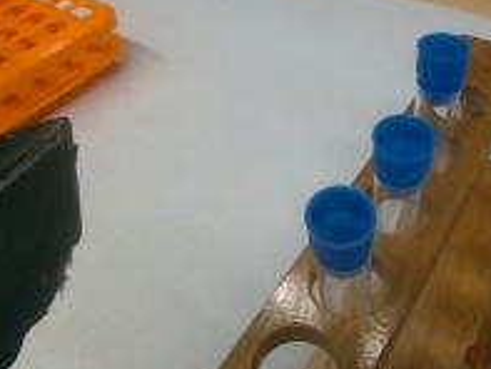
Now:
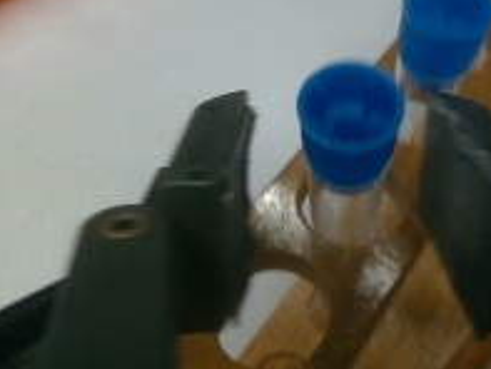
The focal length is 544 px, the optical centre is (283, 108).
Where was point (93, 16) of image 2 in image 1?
[118, 131]
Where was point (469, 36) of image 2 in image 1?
[422, 159]
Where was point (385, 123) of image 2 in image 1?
[365, 226]
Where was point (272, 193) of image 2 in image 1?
[289, 280]
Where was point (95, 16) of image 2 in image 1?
[120, 131]
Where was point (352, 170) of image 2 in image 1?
[346, 261]
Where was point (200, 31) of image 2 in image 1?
[212, 139]
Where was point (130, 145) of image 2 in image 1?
[159, 245]
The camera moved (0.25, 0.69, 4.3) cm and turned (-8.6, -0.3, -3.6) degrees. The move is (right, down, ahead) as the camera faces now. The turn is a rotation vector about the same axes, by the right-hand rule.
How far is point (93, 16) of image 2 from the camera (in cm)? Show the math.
In image 1: (118, 131)
Lens distortion: small
With the camera's turn undone = (118, 131) rotated by (8.6, 0.3, 3.6) degrees = (122, 39)
Disparity in x = 122 − 93 = 29 px
Pixels from centre = 122 − 283 = -161 px
Depth = (focal length × move right − pixels from centre × move ahead) / disparity = (544 × 0.25 − (-161) × 4.3) / 29 = (136 − (-692.3)) / 29 = 828.3 / 29 = 28.6 cm
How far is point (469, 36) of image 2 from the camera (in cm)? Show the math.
In image 1: (422, 159)
Lens distortion: small
With the camera's turn undone = (422, 159) rotated by (8.6, 0.3, 3.6) degrees = (424, 86)
Disparity in y = 86 − 36 = 50 px
Pixels from centre = 86 − 108 = -22 px
Depth = (focal length × move down − pixels from centre × move ahead) / disparity = (544 × 0.69 − (-22) × 4.3) / 50 = (375.36 − (-94.6)) / 50 = 469.96 / 50 = 9.4 cm
